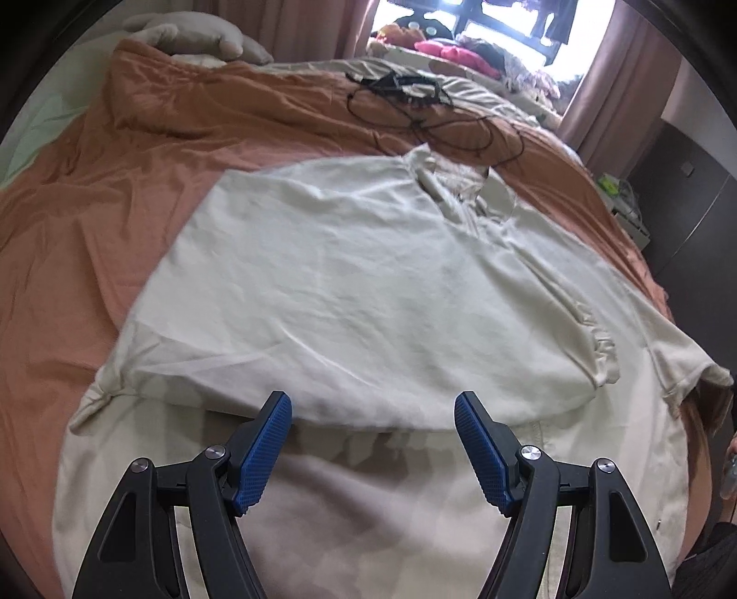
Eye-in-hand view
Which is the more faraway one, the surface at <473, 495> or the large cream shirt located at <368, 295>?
large cream shirt located at <368, 295>

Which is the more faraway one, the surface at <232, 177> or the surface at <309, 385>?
surface at <232, 177>

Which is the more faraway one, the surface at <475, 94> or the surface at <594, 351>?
surface at <475, 94>

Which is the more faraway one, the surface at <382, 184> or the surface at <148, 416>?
surface at <382, 184>

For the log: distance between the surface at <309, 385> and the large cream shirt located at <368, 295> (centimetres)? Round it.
10

